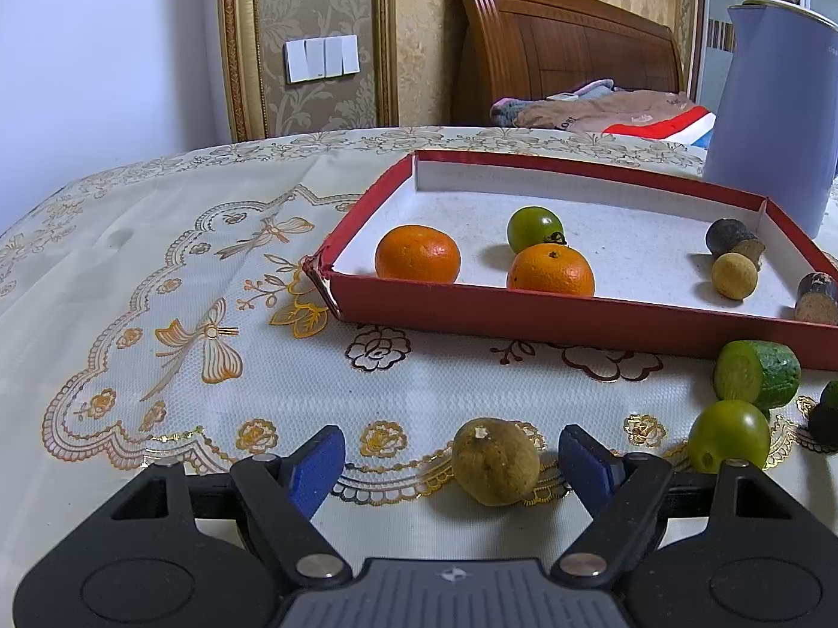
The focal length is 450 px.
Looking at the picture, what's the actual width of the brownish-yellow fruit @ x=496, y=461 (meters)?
0.030
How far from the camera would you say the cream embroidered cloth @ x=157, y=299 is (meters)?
0.241
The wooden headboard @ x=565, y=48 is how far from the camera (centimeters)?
126.0
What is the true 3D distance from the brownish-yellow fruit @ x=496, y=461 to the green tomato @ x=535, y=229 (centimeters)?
16.0
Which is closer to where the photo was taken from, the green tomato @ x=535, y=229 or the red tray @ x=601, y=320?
red tray
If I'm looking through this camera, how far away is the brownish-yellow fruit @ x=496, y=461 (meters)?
0.136
